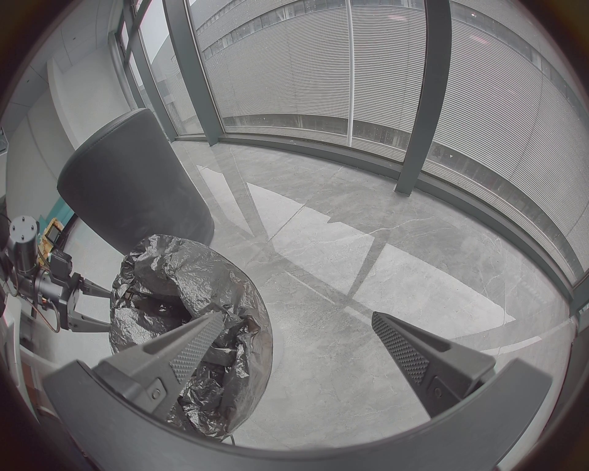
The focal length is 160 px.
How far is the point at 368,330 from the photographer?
0.307 metres

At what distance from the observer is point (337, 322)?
33.1 cm

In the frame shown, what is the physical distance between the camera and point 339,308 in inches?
13.74

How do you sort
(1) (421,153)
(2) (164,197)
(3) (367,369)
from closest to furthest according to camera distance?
(3) (367,369) < (2) (164,197) < (1) (421,153)

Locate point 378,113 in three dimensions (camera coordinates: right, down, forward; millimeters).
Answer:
(350, -512, 515)

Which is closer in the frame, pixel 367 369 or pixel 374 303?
pixel 367 369

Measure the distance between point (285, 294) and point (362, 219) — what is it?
0.339 meters

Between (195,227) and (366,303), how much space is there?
20.30 inches

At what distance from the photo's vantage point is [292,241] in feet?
1.585

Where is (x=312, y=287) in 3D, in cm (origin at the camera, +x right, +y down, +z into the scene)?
(4.5, 13.1, 38.9)

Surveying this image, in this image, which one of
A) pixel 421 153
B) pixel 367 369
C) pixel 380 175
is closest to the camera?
pixel 367 369

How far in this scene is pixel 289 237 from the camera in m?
0.494

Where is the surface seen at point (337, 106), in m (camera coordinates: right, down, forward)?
(0.198, -0.594, 0.593)

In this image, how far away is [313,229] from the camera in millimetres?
499

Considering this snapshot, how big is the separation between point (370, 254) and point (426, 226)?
25.6cm

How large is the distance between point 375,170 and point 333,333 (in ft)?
2.200

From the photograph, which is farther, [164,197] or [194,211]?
[194,211]

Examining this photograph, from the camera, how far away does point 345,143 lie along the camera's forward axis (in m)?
0.719

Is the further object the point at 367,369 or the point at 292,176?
the point at 292,176

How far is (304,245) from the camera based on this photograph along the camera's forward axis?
46.9cm

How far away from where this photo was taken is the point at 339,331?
31.8 cm

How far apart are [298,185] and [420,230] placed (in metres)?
0.492

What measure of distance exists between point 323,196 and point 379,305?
1.372ft
